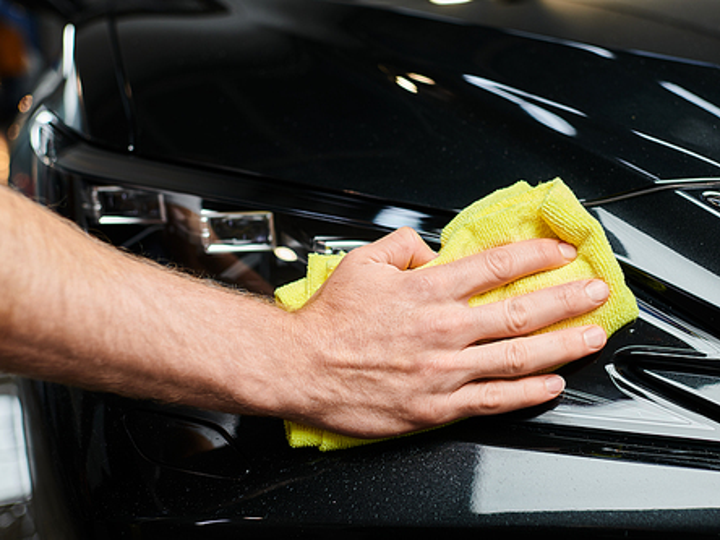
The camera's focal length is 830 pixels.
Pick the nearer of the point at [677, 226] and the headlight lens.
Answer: the point at [677, 226]
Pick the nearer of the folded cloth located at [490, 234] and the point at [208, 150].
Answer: the folded cloth located at [490, 234]
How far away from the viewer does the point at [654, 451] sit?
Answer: about 17.6 inches
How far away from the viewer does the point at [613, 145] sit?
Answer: about 19.8 inches
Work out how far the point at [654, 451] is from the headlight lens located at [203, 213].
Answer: about 12.3 inches
